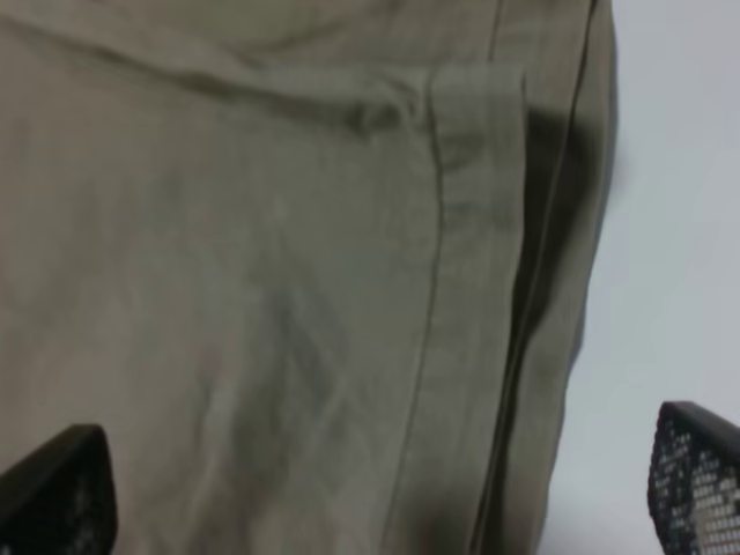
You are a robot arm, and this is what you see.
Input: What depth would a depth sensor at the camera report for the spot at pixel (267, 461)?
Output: Its depth is about 19.5 centimetres.
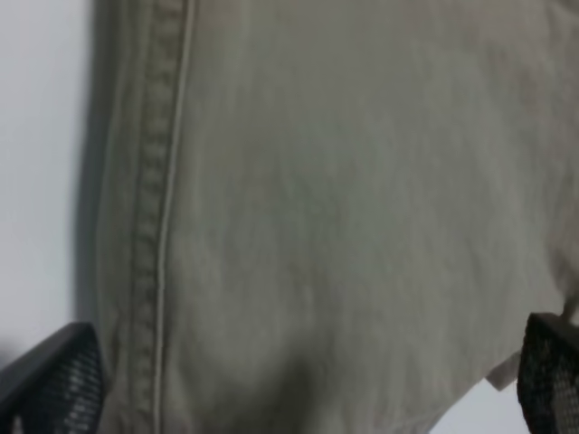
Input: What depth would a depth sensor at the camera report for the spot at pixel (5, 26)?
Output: Its depth is about 12.9 centimetres.
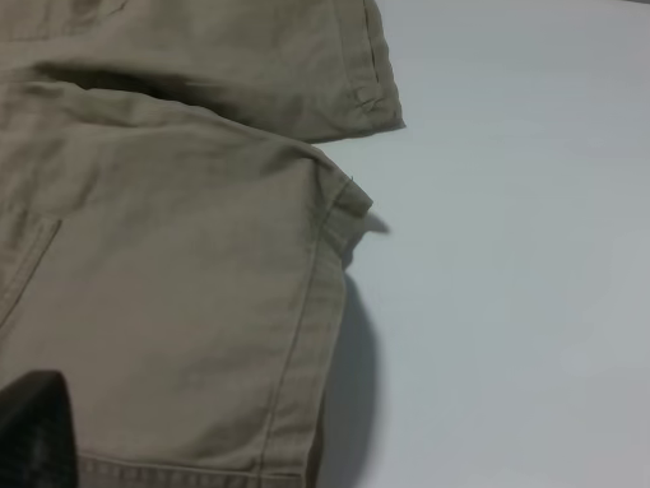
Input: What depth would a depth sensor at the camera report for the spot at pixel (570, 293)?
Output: Its depth is about 45.1 centimetres.
